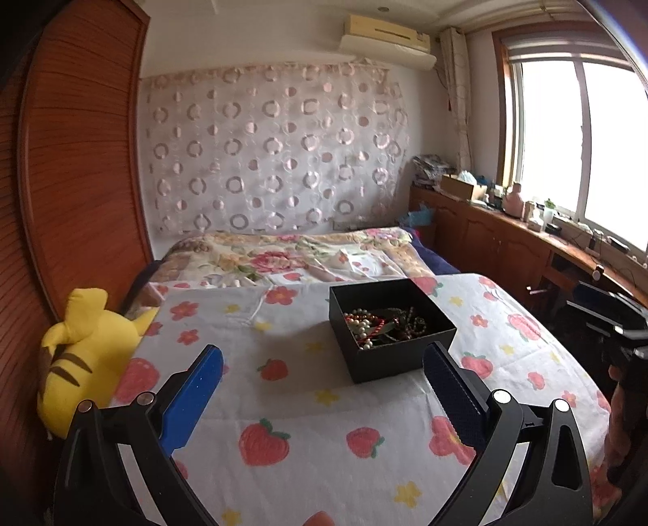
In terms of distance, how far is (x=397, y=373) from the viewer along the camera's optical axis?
0.882 ft

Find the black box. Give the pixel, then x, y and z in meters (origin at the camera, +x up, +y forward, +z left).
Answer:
(397, 359), at (-0.093, 0.255, -0.082)

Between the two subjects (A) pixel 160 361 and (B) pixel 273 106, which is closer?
(A) pixel 160 361

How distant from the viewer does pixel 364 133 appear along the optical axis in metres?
1.861

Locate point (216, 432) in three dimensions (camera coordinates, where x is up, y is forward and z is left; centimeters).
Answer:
(-15.6, 19.5, 10.6)

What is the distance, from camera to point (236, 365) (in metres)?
0.279

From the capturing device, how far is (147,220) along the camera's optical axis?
1.774 meters

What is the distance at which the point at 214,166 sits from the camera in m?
1.748

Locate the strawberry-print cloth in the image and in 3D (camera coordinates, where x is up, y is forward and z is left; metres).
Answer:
(307, 408), at (-0.138, 0.232, 0.016)

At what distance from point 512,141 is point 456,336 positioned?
6.717 feet

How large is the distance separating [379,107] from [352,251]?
56.80 inches

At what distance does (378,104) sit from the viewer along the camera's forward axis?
1755 mm

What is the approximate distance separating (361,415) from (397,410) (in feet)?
0.129

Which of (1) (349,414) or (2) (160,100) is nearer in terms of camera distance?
(1) (349,414)

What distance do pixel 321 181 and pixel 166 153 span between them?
1371 millimetres

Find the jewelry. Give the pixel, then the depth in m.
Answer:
(382, 325), 0.303 m

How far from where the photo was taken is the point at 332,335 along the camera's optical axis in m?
0.337

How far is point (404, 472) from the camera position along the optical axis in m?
0.163

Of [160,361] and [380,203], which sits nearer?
[160,361]

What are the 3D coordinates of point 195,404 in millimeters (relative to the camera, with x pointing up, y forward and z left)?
(-49, 77, 49)
